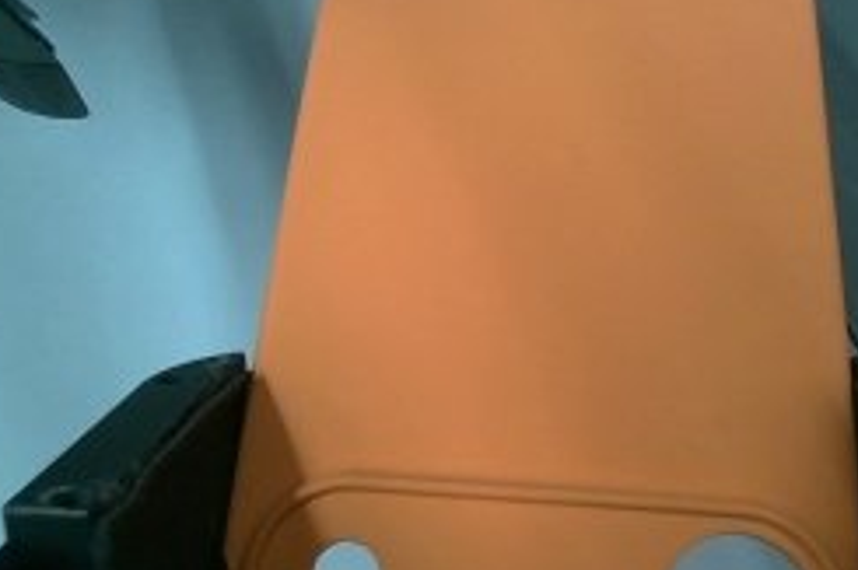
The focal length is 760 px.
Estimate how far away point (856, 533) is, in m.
0.077
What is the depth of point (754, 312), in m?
0.086
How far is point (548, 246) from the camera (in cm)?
8.9
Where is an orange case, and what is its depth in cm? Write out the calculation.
Pixel: (551, 400)
Endpoints: (260, 339), (845, 339)
Apparent size = 845 - 260 = 585 px
Actual size ~ 6.6 cm
Depth = focal length * actual size / apparent size = 760 * 6.6 / 585 = 8.6 cm
